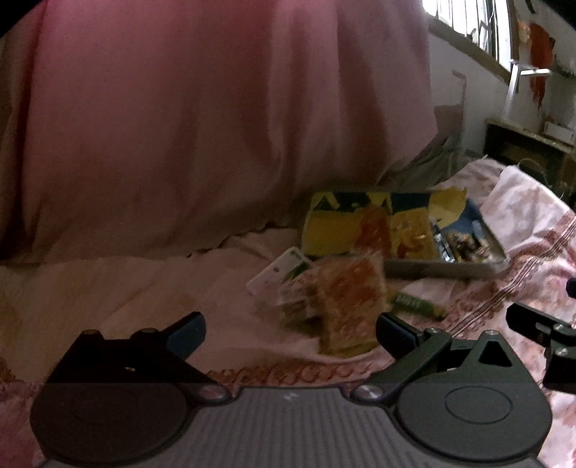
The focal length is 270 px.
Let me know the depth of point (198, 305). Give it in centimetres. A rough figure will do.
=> 27cm
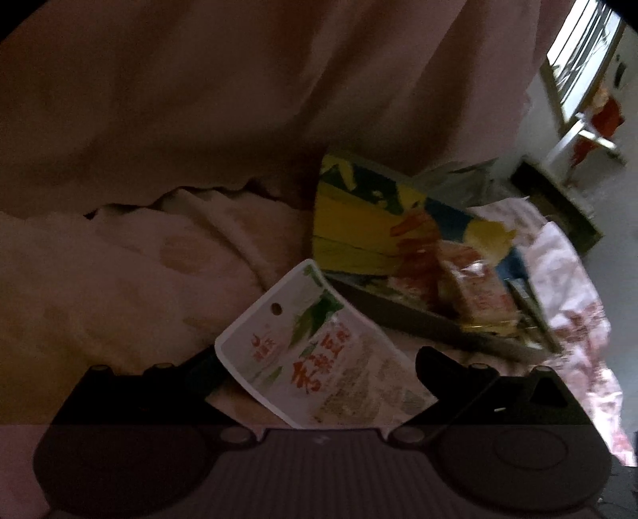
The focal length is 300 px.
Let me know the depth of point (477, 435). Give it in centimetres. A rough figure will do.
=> 5cm
